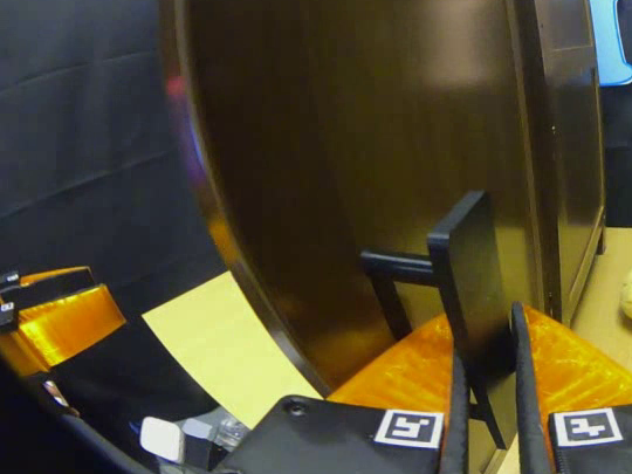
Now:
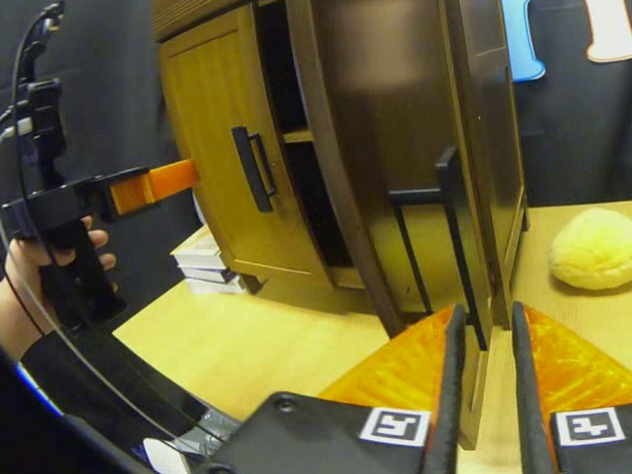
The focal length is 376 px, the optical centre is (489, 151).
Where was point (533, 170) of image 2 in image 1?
[616, 187]
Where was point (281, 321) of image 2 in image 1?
hidden
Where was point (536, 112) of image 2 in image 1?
[623, 122]
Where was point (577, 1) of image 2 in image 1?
out of view
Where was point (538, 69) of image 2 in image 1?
[629, 74]
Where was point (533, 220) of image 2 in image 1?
[610, 243]
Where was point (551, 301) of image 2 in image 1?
[616, 339]
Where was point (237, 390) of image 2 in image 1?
[250, 392]
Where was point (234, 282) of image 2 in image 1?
hidden
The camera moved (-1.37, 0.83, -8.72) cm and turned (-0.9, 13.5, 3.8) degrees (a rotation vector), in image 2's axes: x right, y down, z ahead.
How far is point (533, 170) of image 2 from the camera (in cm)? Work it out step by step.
Match in image 1: (616, 187)
Lens distortion: too large to triangulate
Depth by eye: about 109.3 cm
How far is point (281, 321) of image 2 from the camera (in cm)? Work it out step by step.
Match in image 1: hidden, so can't triangulate
Depth by eye: about 56.4 cm
